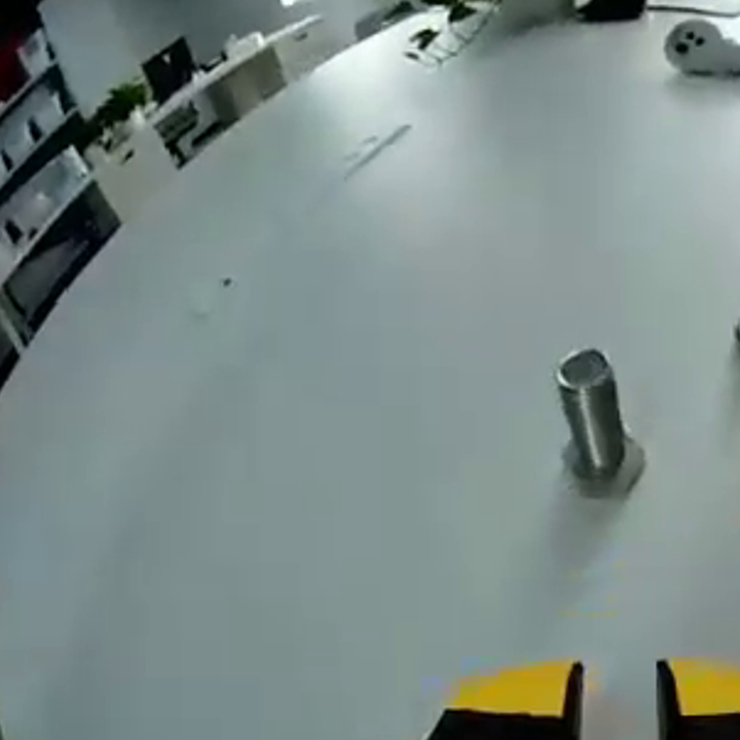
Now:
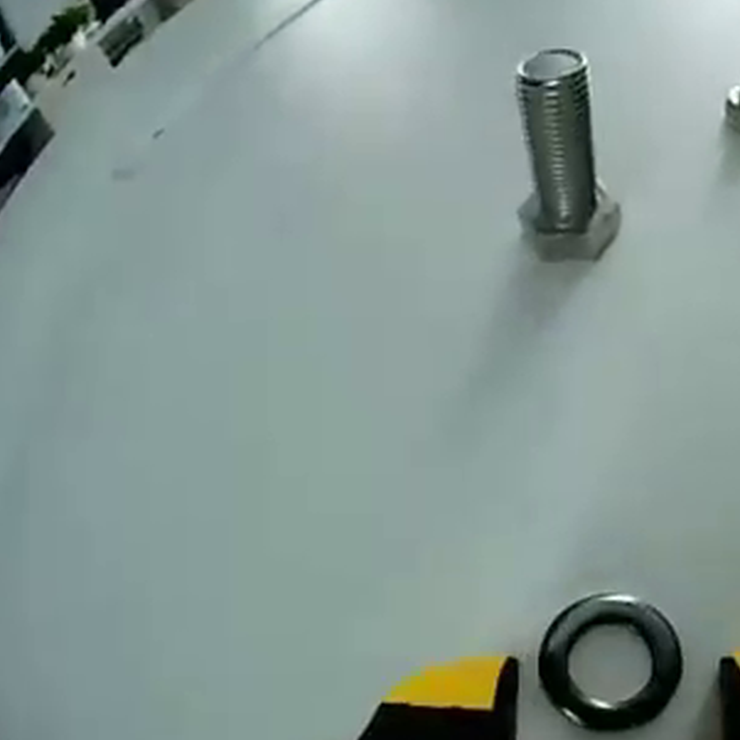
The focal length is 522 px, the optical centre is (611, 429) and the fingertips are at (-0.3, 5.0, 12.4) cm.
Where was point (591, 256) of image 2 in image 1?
[620, 495]
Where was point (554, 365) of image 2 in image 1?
[586, 592]
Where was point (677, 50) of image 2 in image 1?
[696, 240]
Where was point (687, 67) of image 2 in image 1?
[704, 264]
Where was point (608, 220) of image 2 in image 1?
[634, 464]
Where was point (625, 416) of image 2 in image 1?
[639, 631]
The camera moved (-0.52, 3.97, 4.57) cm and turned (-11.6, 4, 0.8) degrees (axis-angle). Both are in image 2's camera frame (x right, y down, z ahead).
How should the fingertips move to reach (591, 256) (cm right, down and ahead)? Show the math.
In image 1: (620, 495)
Lens distortion: small
Without the rotation = (620, 495) rotated by (11.6, -4, -0.8) degrees = (584, 389)
Shift in y = 389 - 256 = 133 px
Pixels from centre = 389 - 429 = -40 px
Depth = (focal length * move down - pixels from centre * move ahead) / shift = (522 * 3.97 - (-40) * 4.57) / 133 = (2072.34 - (-182.8)) / 133 = 2255.14 / 133 = 17.0 cm
Right of the camera: about -0.7 cm
Down from the camera: about -5.8 cm
Offset = (right, down, depth) - fingertips = (-0.7, -5.8, 17.0) - (-0.3, 5.0, 12.4) = (-0.4, -10.8, 4.6) cm
Between the fingers? no
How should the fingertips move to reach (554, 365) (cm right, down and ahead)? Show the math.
In image 1: (586, 592)
Lens distortion: small
Without the rotation = (586, 592) rotated by (11.6, -4, -0.8) degrees = (552, 483)
Shift in y = 483 - 365 = 118 px
Pixels from centre = 483 - 429 = 54 px
Depth = (focal length * move down - pixels from centre * move ahead) / shift = (522 * 3.97 - 54 * 4.57) / 118 = (2072.34 - 246.78) / 118 = 1825.56 / 118 = 15.5 cm
Right of the camera = (x - centre x) * depth / focal length = (554 - 611) * 15.5 / 522 = -1.7 cm
Down from the camera = (y - centre y) * depth / focal length = (365 - 429) * 15.5 / 522 = -1.9 cm
Offset = (right, down, depth) - fingertips = (-1.7, -1.9, 15.5) - (-0.3, 5.0, 12.4) = (-1.4, -6.9, 3.1) cm
Between the fingers? no
